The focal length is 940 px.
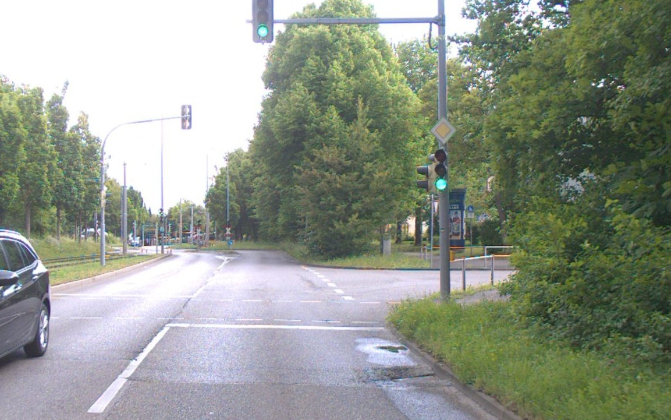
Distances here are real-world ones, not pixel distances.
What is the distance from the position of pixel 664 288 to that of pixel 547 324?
75.6 inches

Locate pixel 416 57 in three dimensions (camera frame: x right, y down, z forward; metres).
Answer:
(6.78, -12.16, 79.61)

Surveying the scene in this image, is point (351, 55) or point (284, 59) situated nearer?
point (351, 55)

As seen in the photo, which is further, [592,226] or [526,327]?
[592,226]

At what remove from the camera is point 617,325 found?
10.1 meters

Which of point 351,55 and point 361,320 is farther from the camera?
point 351,55

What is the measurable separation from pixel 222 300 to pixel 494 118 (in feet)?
29.2

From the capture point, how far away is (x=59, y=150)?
244 ft

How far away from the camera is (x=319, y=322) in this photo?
1646 centimetres

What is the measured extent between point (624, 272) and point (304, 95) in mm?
45720

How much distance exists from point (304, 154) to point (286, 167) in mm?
3347

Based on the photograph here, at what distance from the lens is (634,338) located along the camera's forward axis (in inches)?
349

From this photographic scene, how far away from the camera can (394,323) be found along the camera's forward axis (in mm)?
15871

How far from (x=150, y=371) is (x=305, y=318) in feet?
24.0

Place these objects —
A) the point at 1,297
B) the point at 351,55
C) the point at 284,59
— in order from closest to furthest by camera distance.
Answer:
the point at 1,297
the point at 351,55
the point at 284,59

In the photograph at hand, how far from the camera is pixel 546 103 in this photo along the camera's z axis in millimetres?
13084

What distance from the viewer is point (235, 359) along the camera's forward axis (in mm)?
11289

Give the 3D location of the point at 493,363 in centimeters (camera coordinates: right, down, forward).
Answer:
(154, 144, 934)

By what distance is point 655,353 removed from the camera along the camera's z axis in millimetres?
8982

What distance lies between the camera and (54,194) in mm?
73316

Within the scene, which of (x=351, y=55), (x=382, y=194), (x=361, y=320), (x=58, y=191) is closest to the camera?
(x=361, y=320)

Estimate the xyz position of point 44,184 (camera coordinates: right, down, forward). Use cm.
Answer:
(-2016, -172, 6398)

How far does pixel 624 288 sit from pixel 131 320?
8.92m
